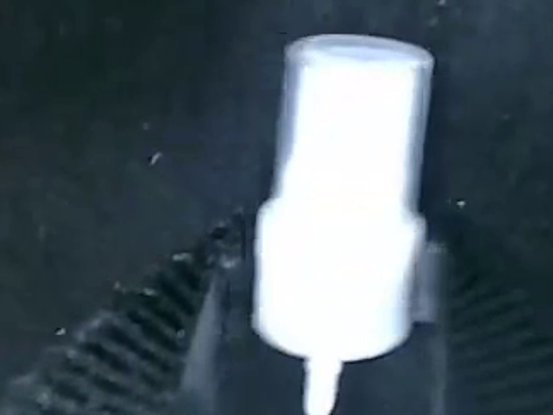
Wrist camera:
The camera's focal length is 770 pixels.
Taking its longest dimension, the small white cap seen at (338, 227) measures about 4.8 cm.
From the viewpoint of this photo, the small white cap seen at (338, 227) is 11.0 cm away.
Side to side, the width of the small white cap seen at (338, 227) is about 2.1 cm.
